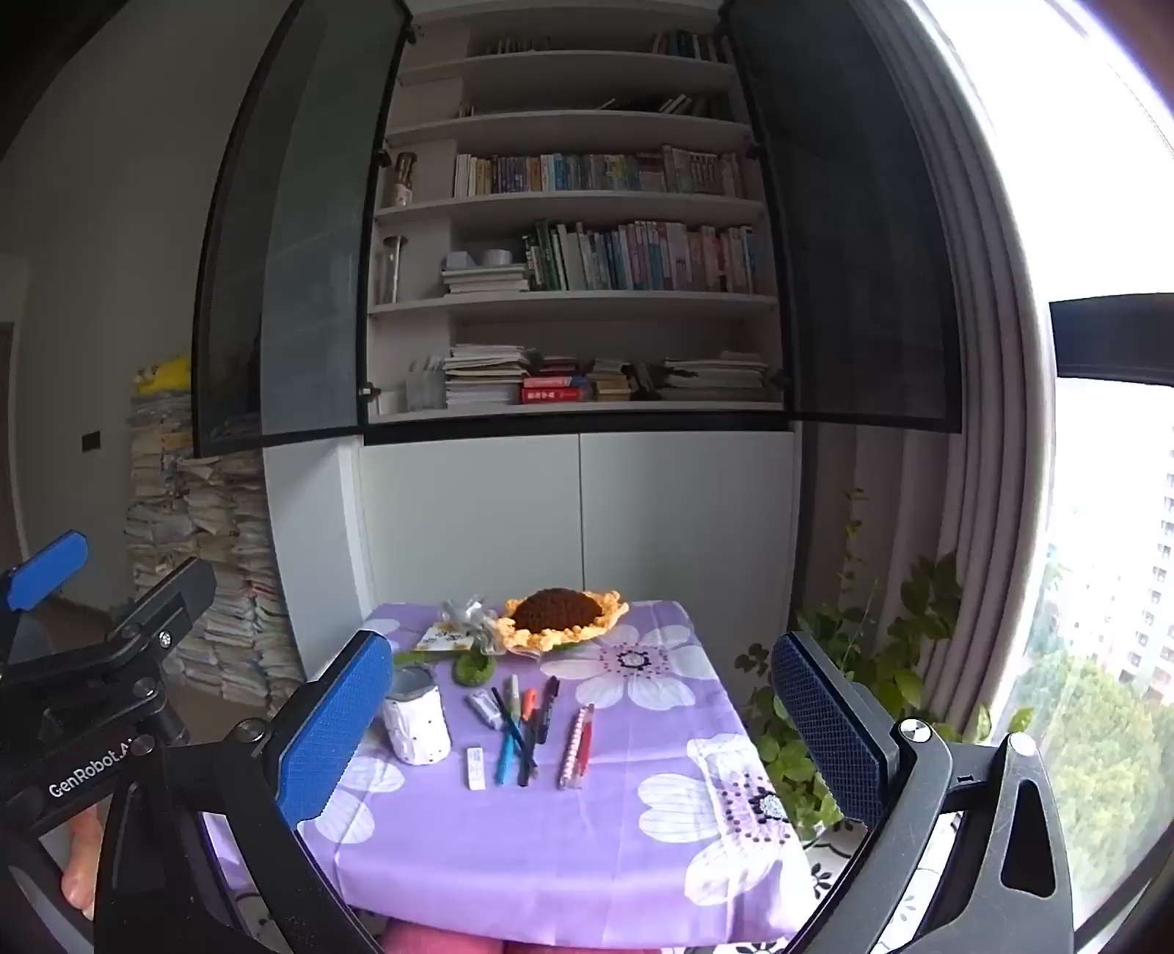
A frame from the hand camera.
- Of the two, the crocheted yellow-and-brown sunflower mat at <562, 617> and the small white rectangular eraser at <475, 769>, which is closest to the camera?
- the small white rectangular eraser
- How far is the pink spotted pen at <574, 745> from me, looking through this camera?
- 43.8 cm
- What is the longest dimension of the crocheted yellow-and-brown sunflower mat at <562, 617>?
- 19.8 cm
